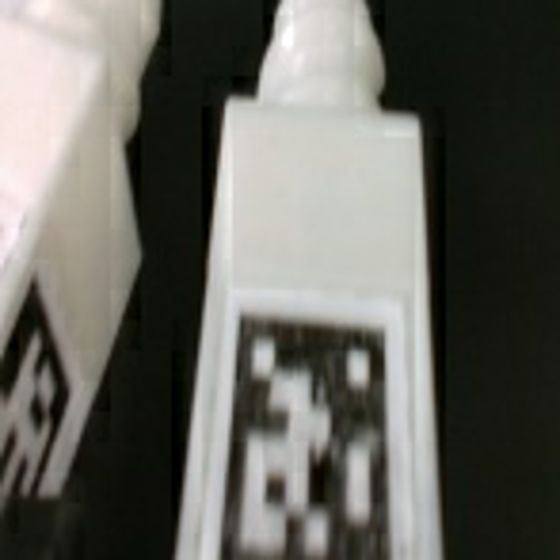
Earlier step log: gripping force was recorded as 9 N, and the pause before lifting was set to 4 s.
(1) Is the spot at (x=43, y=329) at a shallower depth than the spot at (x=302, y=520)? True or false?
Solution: false
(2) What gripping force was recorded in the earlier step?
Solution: The recorded gripping force was 9 N.
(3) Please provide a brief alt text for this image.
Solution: Pale parts with black-and-white markers
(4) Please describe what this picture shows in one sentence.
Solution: The picture shows two pale, tapered parts with rounded, ridged ends, each bearing a black-and-white square-patterned marker, against a very dark background.
